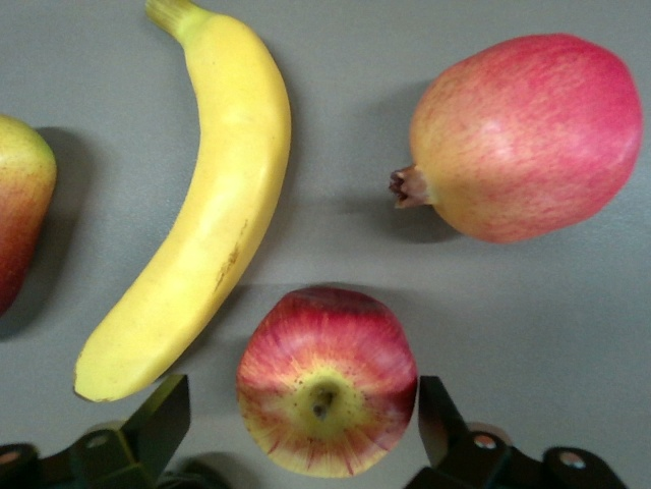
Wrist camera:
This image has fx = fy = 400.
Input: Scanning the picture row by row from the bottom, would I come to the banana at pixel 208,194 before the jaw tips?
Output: no
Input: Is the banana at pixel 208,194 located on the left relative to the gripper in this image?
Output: yes
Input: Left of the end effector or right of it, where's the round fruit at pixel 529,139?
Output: right
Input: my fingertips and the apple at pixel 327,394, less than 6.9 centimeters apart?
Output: yes
